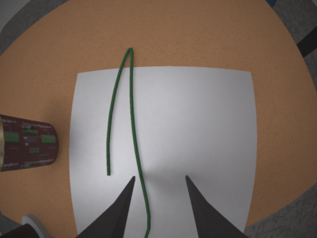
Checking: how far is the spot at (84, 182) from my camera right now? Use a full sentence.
The camera is separated from the spot at (84, 182) by 18.1 cm.

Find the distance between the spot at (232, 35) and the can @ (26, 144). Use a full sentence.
The distance from the spot at (232, 35) to the can @ (26, 144) is 34.2 cm.

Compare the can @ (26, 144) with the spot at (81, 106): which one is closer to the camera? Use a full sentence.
Between the can @ (26, 144) and the spot at (81, 106), the one more in the foreground is the can @ (26, 144).

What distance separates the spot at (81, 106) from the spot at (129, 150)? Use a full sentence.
The distance of the spot at (81, 106) from the spot at (129, 150) is about 9.9 cm.

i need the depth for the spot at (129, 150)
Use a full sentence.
The camera sees the spot at (129, 150) at a depth of 18.2 cm.

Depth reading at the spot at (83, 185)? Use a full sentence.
Along the camera's viewing axis, the spot at (83, 185) is 18.1 cm out.

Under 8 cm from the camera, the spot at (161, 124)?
Nope

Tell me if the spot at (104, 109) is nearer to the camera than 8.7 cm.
Nope

